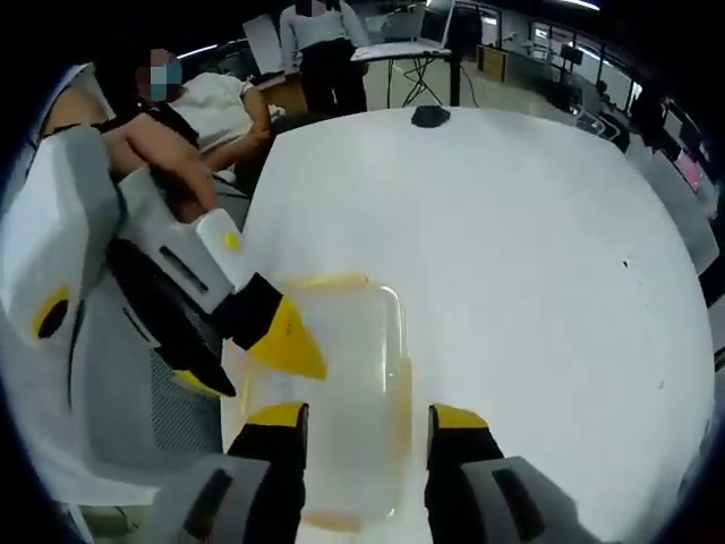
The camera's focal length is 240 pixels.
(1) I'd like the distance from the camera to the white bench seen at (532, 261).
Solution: 0.228 metres.
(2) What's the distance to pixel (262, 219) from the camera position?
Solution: 0.327 metres.
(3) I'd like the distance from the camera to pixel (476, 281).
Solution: 0.230 metres.
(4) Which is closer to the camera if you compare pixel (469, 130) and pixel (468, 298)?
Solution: Pixel (468, 298).
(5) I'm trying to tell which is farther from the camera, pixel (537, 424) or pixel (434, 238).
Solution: Pixel (434, 238).
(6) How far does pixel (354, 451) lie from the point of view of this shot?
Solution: 0.175 metres.
